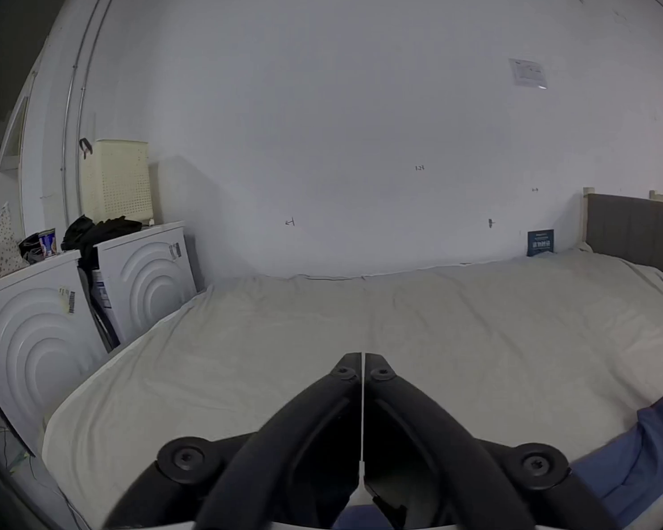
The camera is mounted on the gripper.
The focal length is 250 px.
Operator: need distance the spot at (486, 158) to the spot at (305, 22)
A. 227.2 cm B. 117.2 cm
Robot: B.
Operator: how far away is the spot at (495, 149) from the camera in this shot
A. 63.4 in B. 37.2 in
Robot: B.
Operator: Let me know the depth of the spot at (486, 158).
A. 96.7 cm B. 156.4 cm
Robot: A.
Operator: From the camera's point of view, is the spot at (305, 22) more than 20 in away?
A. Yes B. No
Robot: A.
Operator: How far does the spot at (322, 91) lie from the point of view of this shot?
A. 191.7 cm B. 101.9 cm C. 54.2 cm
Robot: B.
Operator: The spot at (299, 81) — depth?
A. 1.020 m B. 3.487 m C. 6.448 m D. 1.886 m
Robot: A.
